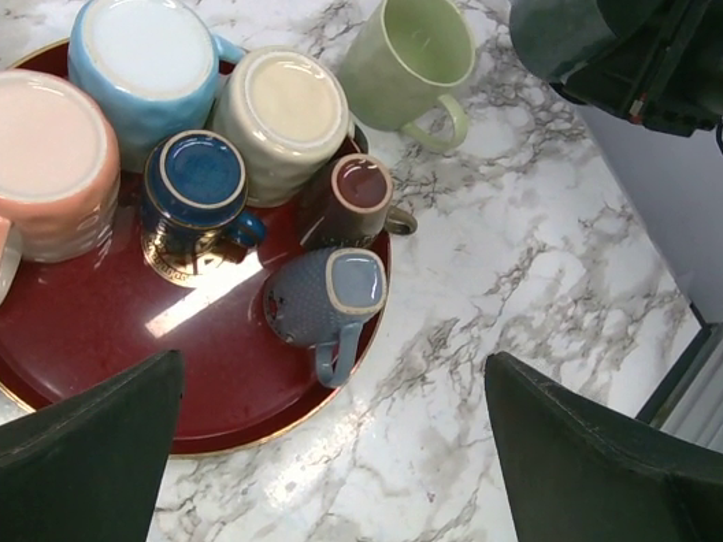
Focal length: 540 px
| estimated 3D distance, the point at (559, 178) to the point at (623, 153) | 12 cm. |
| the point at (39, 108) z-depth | 28 cm. |
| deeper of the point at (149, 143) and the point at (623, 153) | The point at (623, 153). |
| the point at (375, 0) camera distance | 52 cm. |
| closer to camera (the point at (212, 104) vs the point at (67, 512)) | The point at (67, 512). |
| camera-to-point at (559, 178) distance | 58 cm. |
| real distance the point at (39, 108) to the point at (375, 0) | 35 cm. |
